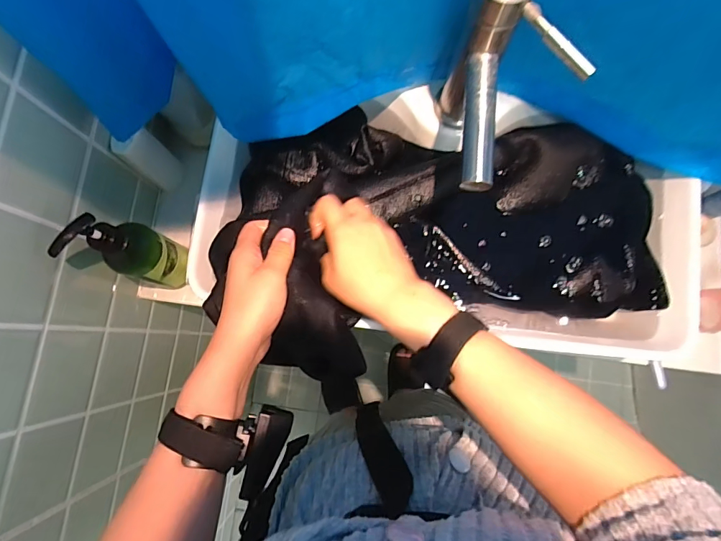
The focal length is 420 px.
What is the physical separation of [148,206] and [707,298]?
75.2 centimetres

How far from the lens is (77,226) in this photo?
0.394m

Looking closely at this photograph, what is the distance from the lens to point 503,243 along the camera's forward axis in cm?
48.6

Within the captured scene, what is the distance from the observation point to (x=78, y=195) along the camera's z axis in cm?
44.2

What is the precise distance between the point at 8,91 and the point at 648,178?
0.661 meters

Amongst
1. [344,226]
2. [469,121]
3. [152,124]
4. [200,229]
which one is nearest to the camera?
[469,121]

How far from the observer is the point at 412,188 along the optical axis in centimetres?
46.7

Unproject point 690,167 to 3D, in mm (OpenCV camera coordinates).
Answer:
(373, -117, 472)

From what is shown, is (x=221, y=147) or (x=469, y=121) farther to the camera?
(x=221, y=147)

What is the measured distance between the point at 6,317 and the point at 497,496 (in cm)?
44.9

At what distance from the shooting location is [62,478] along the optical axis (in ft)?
1.562

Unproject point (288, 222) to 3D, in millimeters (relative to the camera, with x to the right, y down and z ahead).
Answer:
(-68, -45, 393)

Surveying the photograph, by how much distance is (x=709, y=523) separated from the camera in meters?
0.216

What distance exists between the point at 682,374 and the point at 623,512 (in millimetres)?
1089

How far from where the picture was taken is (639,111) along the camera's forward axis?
1.392ft

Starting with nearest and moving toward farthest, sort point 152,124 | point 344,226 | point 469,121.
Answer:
point 469,121
point 344,226
point 152,124

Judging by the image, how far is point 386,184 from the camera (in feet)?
1.535

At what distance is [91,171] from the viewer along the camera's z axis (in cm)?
45.7

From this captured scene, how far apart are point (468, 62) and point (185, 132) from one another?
1.262 feet

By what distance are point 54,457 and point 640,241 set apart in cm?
71.5

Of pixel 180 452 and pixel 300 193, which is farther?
pixel 300 193

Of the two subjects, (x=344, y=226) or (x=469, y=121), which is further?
(x=344, y=226)

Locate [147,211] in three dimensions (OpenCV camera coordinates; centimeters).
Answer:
(-29.4, -8.1, 57.5)
